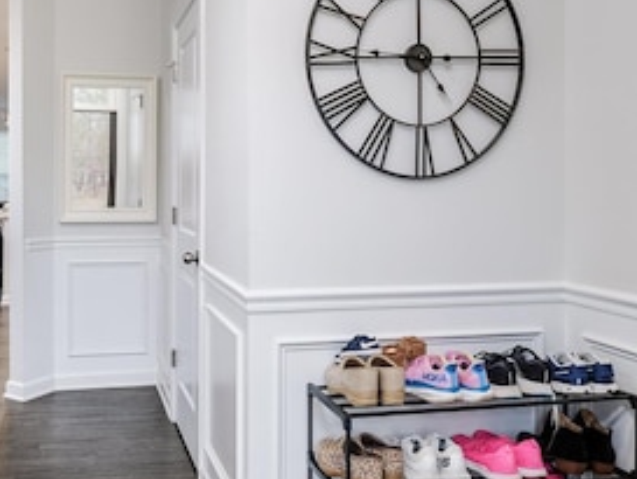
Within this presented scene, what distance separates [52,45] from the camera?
3586 millimetres

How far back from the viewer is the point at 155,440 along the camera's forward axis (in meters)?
3.08

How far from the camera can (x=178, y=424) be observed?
3.21 meters

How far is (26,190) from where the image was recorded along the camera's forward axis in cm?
347

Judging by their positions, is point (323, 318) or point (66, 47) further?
point (66, 47)

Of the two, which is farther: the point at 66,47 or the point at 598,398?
the point at 66,47

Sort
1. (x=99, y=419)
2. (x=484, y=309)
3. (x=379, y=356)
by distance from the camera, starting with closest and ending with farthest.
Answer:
(x=379, y=356)
(x=484, y=309)
(x=99, y=419)

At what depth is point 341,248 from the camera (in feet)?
6.72

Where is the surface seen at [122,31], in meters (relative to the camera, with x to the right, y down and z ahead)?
(-1.18, -1.24, 3.74)

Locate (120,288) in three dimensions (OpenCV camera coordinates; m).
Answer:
(-1.23, 0.30, 3.85)

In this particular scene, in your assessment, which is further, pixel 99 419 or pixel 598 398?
pixel 99 419

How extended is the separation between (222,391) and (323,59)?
1177 mm

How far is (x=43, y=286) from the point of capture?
3591 millimetres

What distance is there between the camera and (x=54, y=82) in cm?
362

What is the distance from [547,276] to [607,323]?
230 millimetres

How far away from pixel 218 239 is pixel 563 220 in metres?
1.14

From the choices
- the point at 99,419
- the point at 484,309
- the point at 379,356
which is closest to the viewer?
the point at 379,356

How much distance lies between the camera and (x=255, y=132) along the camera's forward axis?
6.38 ft

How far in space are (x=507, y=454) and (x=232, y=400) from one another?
0.83 m

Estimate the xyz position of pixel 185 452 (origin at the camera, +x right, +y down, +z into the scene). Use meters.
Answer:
(-0.63, 0.98, 2.96)

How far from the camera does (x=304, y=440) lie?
2.04 meters

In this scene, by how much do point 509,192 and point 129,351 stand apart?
8.34 feet

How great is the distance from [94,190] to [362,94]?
230cm
